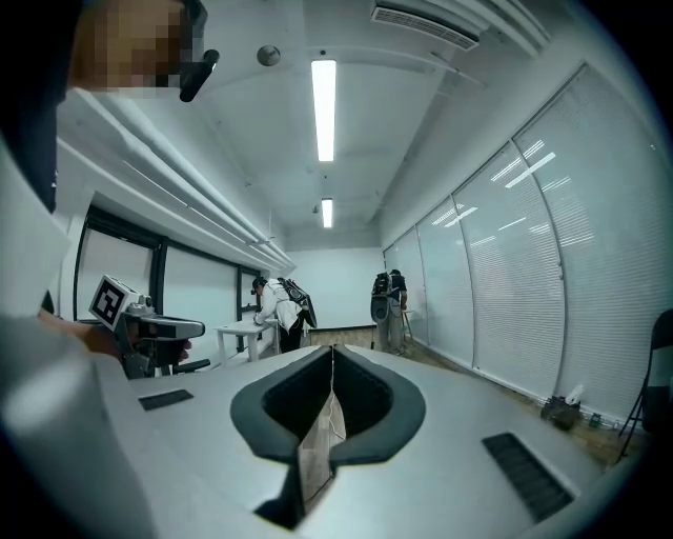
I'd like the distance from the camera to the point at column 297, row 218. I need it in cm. 456.7cm
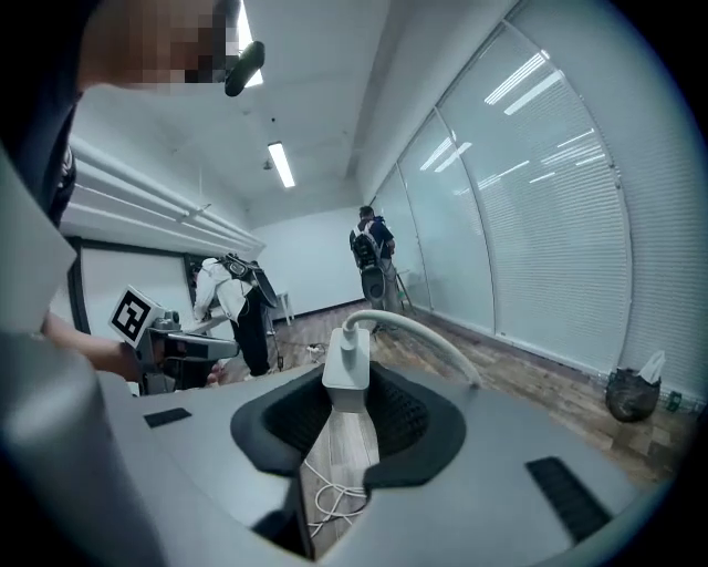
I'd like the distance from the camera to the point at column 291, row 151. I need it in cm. 273.2cm
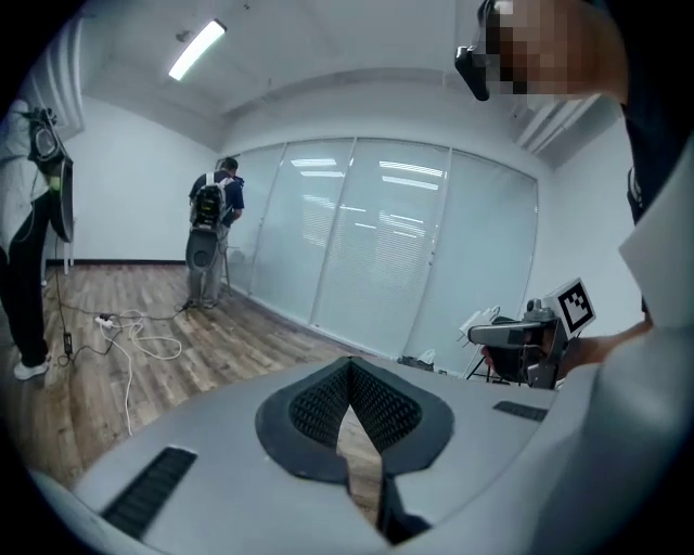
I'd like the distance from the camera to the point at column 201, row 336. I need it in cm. 111.8cm
